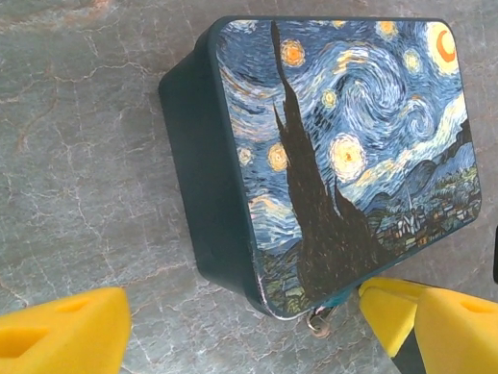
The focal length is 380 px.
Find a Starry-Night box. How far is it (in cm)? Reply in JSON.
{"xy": [350, 146], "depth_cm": 18.3}
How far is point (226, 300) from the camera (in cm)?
22.4
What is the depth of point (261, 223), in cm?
15.3
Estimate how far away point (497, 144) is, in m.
0.408
